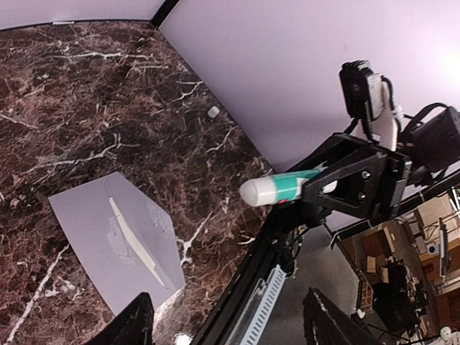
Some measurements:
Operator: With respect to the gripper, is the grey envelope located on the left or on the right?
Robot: left
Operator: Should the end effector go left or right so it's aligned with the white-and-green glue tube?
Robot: right
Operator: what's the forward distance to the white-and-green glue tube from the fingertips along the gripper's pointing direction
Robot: approximately 10.8 cm
